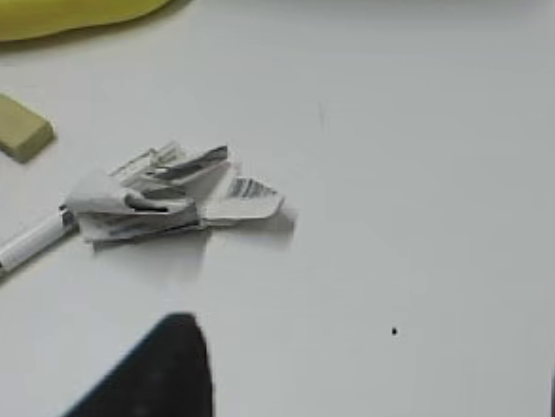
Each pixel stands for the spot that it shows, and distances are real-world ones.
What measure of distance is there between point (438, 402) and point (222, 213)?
12.9 centimetres

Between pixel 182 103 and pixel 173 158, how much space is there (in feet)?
0.115

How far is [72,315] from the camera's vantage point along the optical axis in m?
0.398

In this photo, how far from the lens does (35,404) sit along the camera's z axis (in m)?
0.376

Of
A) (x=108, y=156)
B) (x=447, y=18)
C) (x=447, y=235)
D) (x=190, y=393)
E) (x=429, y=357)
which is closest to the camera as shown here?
(x=190, y=393)

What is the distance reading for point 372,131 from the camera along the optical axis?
1.454ft

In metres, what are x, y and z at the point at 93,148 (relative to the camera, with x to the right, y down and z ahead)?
(-0.085, -0.028, 0.452)

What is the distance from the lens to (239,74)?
0.474 meters

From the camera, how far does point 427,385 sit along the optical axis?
36.1 cm

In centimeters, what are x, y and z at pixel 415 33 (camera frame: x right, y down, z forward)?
(7.2, -9.2, 48.3)

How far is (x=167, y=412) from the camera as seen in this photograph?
10.0 centimetres

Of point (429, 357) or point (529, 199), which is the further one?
point (529, 199)

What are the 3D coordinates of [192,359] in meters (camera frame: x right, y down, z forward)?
(-0.010, 0.017, 0.109)

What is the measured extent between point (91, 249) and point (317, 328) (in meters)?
0.107

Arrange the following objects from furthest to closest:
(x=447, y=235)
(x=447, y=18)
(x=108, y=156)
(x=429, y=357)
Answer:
(x=447, y=18) > (x=108, y=156) > (x=447, y=235) > (x=429, y=357)

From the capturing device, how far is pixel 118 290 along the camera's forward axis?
15.85 inches

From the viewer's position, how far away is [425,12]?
49.1cm

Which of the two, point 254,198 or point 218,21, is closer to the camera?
point 254,198

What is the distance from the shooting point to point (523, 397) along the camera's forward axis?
354mm

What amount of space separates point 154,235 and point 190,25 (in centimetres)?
13.5

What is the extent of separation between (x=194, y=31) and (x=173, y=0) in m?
0.027

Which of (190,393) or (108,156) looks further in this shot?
(108,156)

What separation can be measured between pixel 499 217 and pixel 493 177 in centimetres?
2.3
